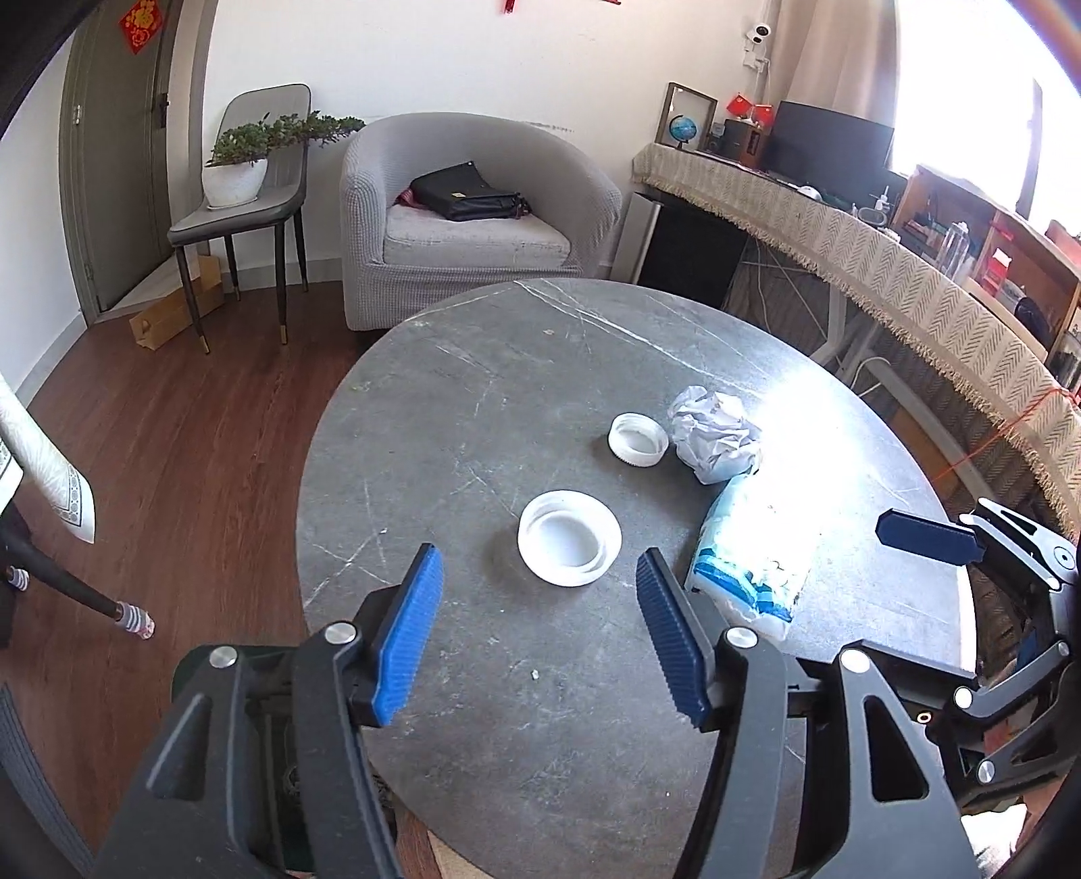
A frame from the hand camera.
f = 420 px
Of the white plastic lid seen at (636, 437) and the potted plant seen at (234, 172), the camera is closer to the white plastic lid.
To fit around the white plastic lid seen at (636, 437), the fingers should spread 3.1 cm.
